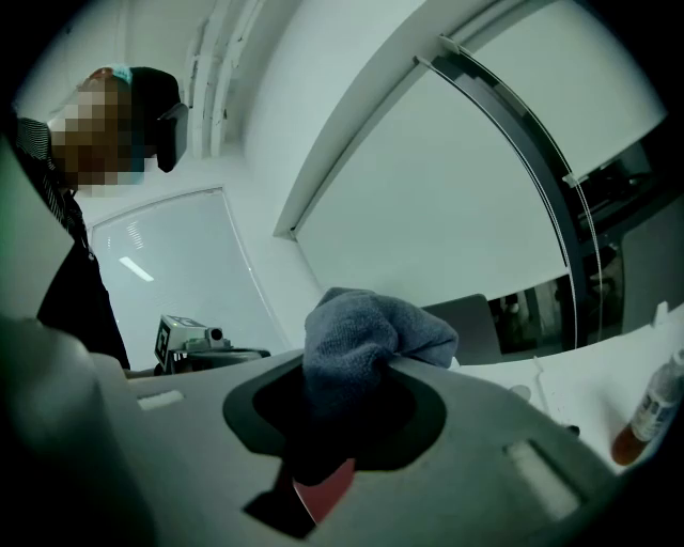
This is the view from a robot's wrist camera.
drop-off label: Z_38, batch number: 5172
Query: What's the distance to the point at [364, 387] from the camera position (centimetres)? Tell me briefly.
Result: Depth: 7.5 cm.
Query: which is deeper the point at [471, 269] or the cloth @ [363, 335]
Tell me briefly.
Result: The point at [471, 269], by depth.
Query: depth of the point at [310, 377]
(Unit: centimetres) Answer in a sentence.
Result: That's 8.0 cm.
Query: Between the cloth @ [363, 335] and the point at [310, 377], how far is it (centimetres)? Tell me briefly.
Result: approx 3.8 cm
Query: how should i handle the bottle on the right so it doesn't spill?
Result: keep it upright, grip it gently
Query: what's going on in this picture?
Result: a fisheye view from a gripper shows a bunched blue-grey cloth in front, with a person in a dark cap on the left, a bottle on a white surface to the right and big window blinds behind.
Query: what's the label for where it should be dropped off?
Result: Z_38
